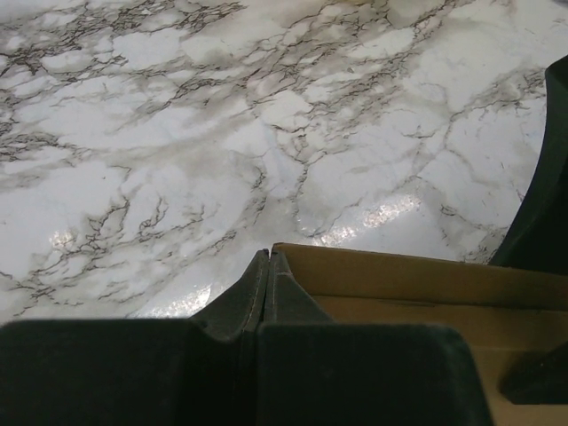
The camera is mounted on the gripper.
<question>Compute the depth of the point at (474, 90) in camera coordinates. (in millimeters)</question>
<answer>The camera is 320 millimeters from the point at (474, 90).</answer>
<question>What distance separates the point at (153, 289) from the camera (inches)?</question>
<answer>Roughly 9.4 inches.</answer>
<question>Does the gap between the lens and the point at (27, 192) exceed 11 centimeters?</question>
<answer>yes</answer>
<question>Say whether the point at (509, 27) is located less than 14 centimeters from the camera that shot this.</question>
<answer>no</answer>
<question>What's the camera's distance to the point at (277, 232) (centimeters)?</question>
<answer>Close to 26.0 centimeters.</answer>
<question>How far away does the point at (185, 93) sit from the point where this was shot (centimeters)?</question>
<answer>Looks like 29.2 centimeters.</answer>
